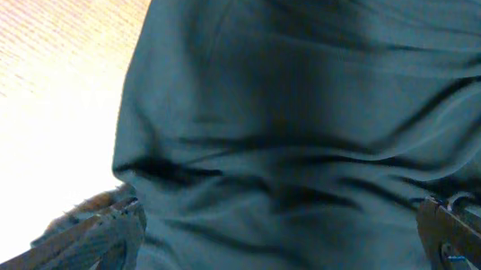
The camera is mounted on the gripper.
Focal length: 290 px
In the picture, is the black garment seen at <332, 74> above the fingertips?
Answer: yes
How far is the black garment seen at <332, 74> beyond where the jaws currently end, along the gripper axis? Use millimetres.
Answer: 189 mm
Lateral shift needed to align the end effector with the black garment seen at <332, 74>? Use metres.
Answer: right: 0.047 m
